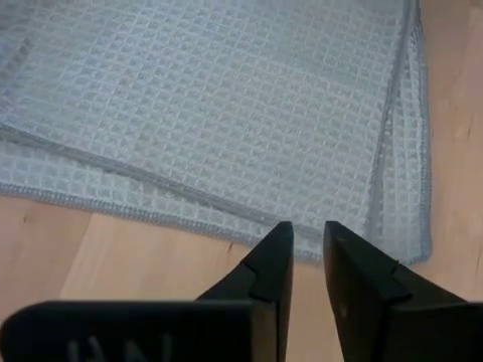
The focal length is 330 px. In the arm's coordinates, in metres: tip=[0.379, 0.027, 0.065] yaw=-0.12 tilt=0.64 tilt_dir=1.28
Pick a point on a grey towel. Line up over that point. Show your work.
Grey towel: at (216, 119)
Where the gripper would land: (279, 256)
Error right in the image ≈ -0.038 m
Error up in the image ≈ 0.080 m
Image right, in the arm's axes = (cos(yaw), sin(yaw)) = (cos(-0.12), sin(-0.12)) = (0.993, -0.120)
Image up, in the arm's axes = (-sin(yaw), cos(yaw)) = (0.120, 0.993)
Move = error right × image right + error up × image up = -0.038 × (0.993, -0.120) + 0.080 × (0.120, 0.993) = (-0.028, 0.084) m
Target = tip + move = (0.379, 0.027) + (-0.028, 0.084) = (0.351, 0.111) m
Length of the move = √((-0.028)² + 0.084²) = 0.089 m
Lined up before moving (within 0.02 m)? 0.089 ≥ 0.02, so no
